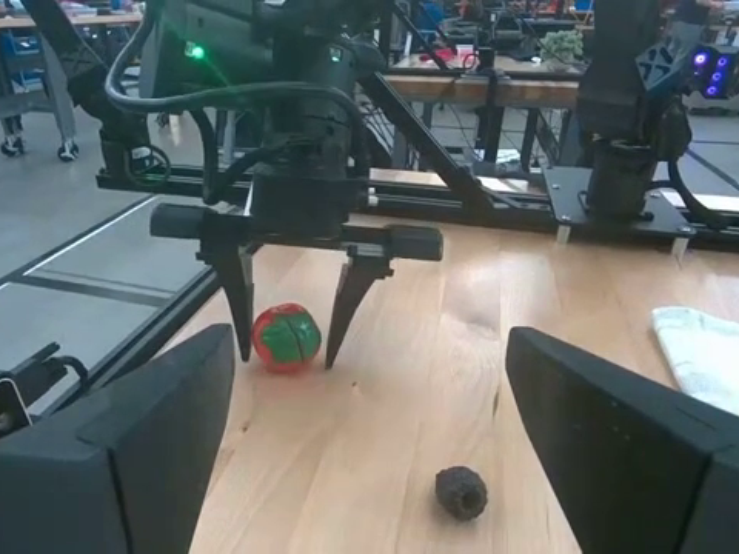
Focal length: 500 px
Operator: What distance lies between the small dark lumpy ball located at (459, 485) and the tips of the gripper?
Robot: About 15.6 cm.
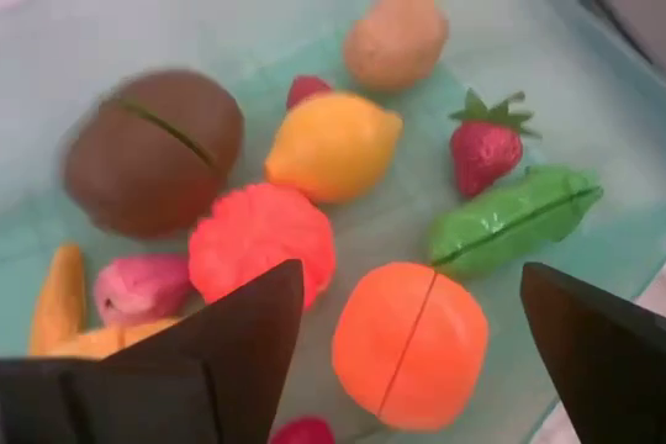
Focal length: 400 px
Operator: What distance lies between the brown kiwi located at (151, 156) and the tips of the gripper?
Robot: About 9.2 cm.
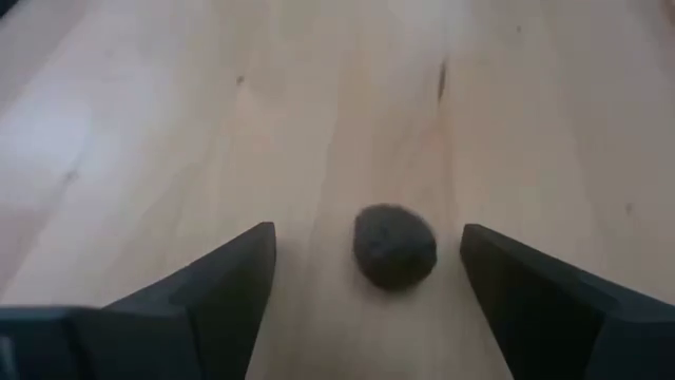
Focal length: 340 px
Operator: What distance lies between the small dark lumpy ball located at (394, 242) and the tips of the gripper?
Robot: About 1.8 cm.
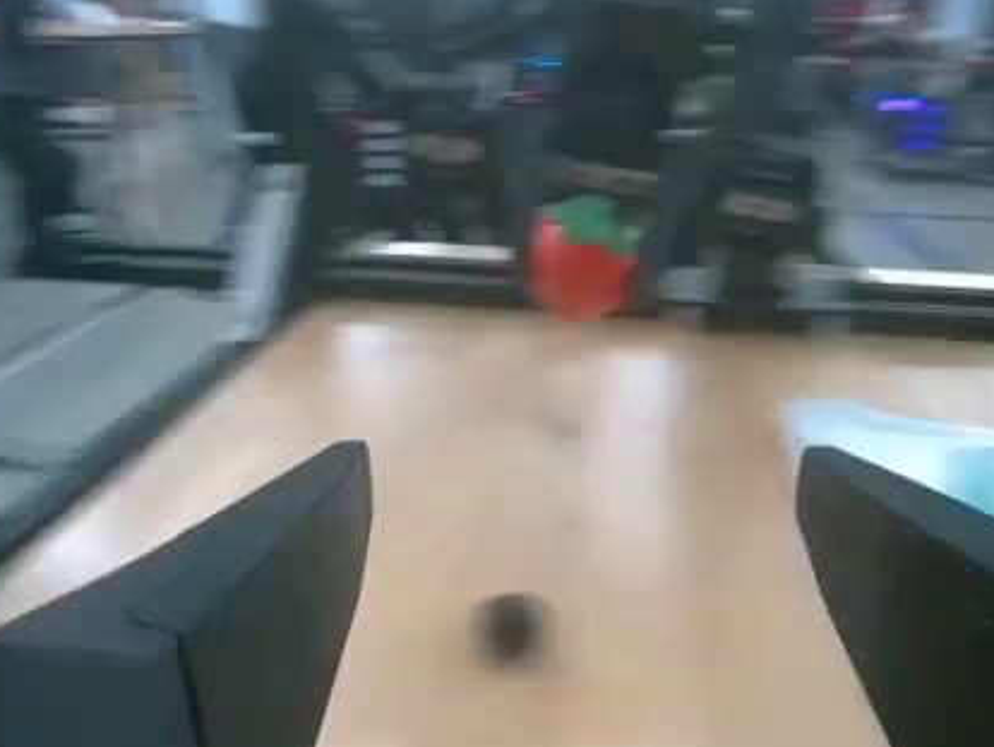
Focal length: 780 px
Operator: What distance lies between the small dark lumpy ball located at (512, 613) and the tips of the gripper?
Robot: About 18.1 cm.
